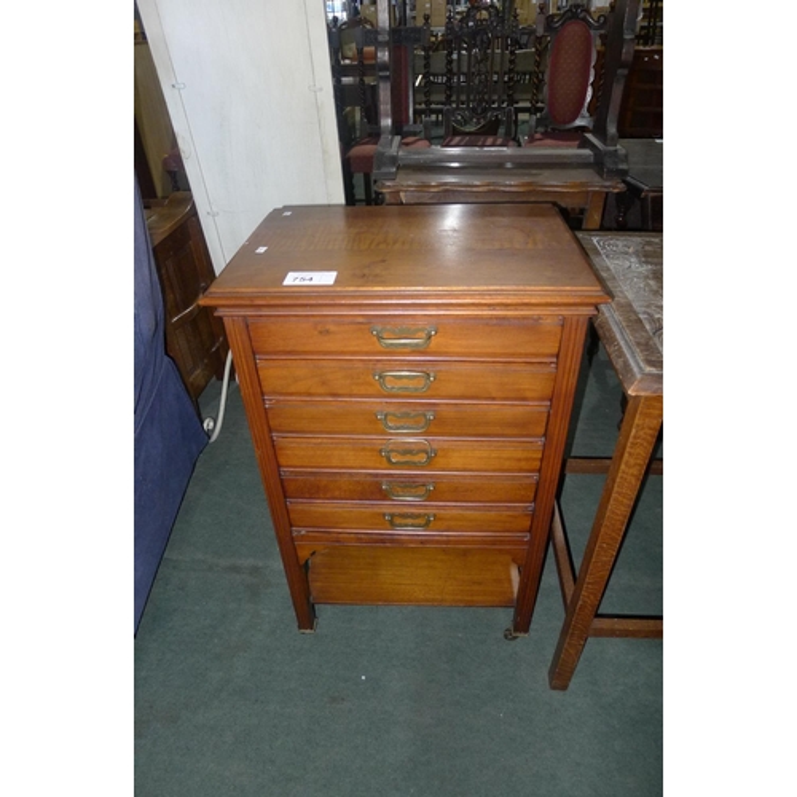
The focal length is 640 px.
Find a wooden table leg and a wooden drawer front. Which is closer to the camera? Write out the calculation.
Wooden table leg: at (606, 530), depth ≈ 101.5 cm
Wooden drawer front: at (408, 335), depth ≈ 91.6 cm
Compare the depths: 91.6 < 101.5
Closer to the camera: wooden drawer front
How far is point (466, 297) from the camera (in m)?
0.87
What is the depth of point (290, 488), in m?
1.11
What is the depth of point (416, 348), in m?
0.93
